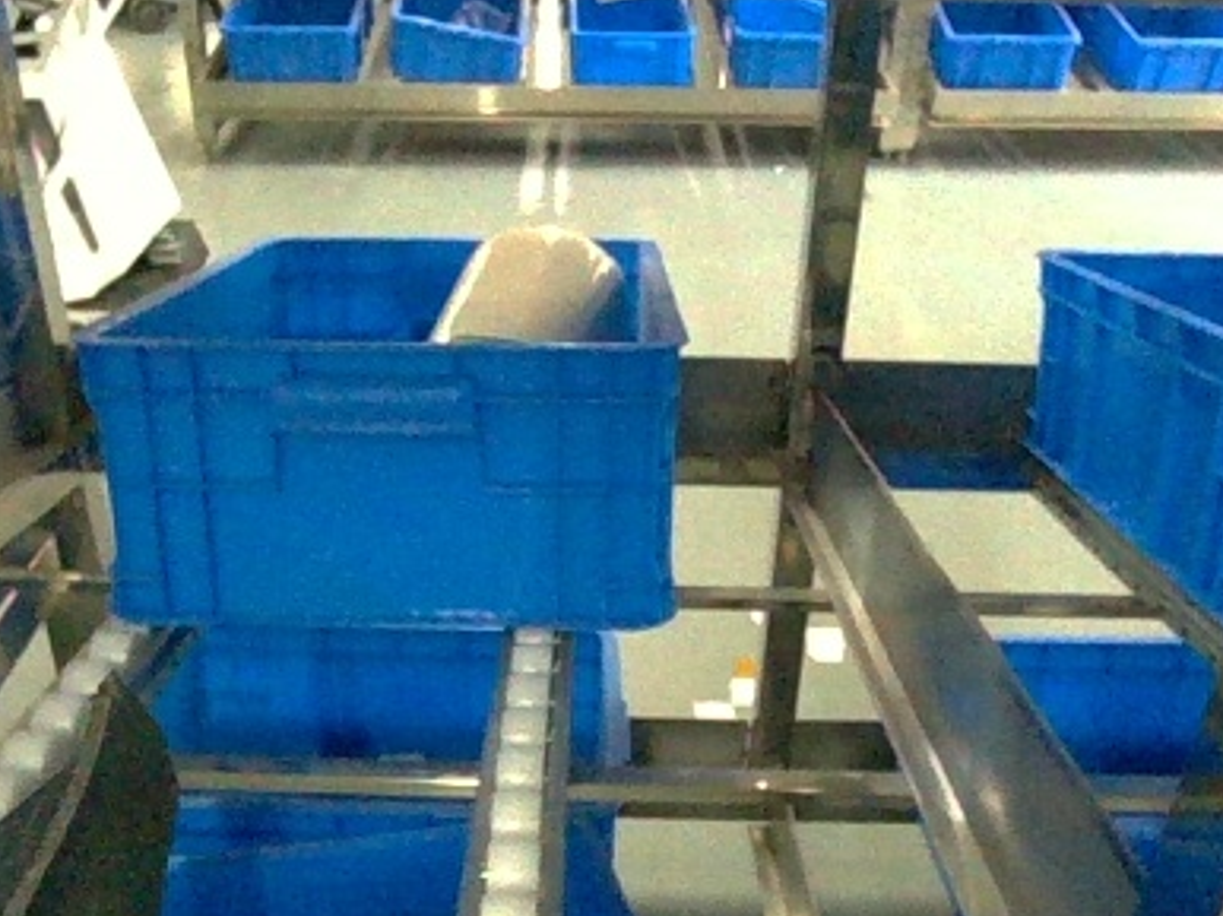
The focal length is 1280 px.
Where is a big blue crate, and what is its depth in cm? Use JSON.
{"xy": [315, 467], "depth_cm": 66.8}
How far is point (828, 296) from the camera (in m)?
1.029
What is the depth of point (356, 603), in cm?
69.7
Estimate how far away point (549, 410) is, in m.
0.657
